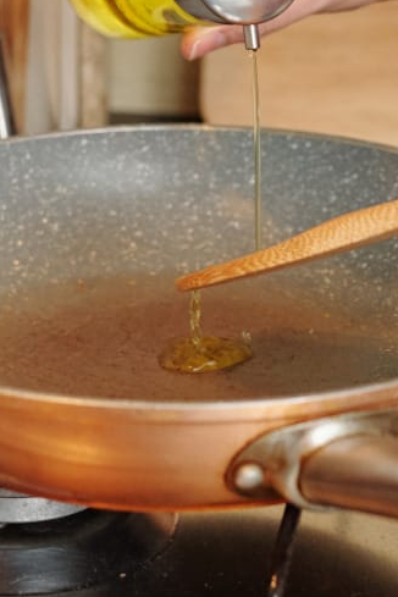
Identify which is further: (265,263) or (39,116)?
(39,116)

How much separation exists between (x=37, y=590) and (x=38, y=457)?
0.28 ft

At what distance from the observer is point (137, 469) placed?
0.44 m

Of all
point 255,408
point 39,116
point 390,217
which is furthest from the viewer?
point 39,116

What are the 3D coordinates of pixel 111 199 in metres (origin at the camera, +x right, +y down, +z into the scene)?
(-0.04, -0.04, 0.71)

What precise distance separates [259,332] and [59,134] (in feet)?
0.44

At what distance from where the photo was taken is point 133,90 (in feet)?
3.50

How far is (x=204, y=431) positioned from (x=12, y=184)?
293 mm

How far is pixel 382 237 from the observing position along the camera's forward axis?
0.53 m

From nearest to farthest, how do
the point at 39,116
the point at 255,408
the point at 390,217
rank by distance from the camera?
the point at 255,408, the point at 390,217, the point at 39,116

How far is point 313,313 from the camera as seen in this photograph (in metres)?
0.65

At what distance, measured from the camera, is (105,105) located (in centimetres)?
101

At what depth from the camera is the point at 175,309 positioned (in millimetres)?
654

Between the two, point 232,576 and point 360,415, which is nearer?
point 360,415

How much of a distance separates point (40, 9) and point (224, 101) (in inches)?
7.9

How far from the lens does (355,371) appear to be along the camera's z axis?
0.60 metres

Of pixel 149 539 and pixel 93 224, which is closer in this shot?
pixel 149 539

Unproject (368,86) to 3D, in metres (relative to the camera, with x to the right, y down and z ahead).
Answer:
(0.10, -0.13, 0.97)

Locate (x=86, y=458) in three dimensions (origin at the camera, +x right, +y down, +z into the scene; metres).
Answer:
(-0.03, 0.04, 0.44)

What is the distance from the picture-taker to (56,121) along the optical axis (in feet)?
2.79

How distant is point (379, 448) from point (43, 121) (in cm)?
46

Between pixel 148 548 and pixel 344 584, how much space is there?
0.22ft

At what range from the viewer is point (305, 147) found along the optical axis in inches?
27.3
